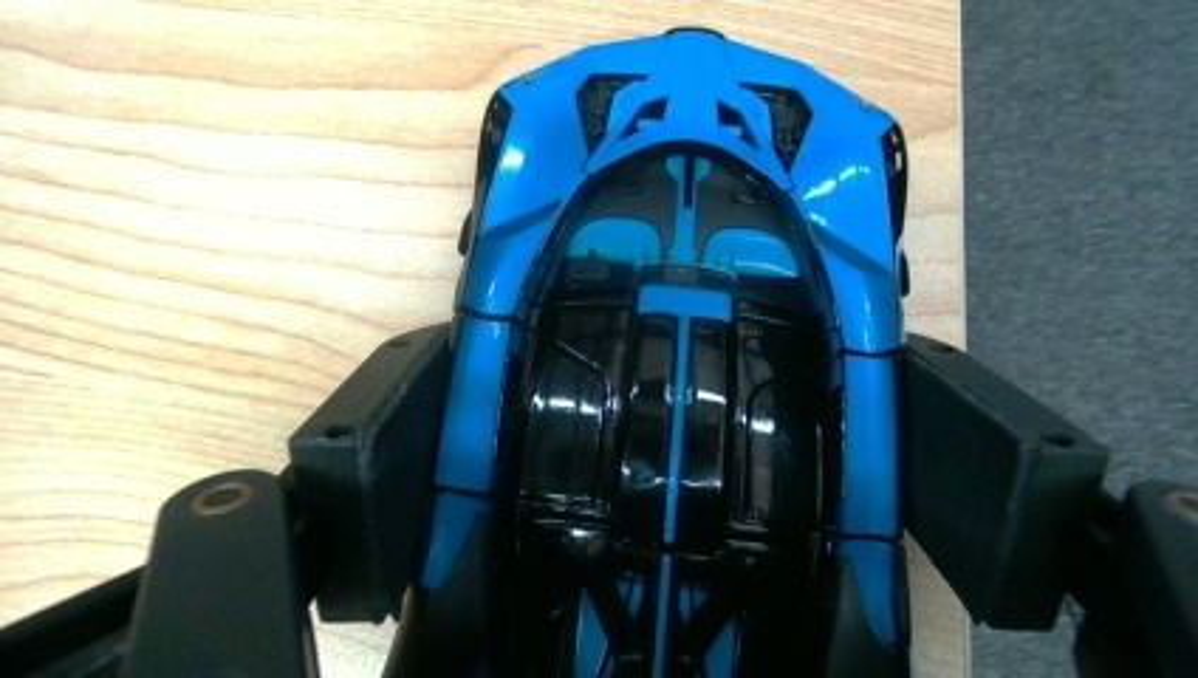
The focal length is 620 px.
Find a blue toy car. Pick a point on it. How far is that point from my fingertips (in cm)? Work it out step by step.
Where the fingertips would meet: at (646, 374), depth ≈ 11.2 cm
Blue toy car: at (662, 540), depth ≈ 7.3 cm
Ahead = object depth - fingertip depth = 7.3 - 11.2 = -3.9 cm
Right of the fingertips ≈ -0.1 cm
Down from the fingertips ≈ 1.8 cm
Distance = sqrt(ahead^2 + right^2 + down^2) = sqrt((-3.9)^2 + (-0.1)^2 + 1.8^2) = 4.3 cm
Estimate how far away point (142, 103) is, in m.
0.131
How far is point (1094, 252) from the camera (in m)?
0.762
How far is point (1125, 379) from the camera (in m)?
0.719
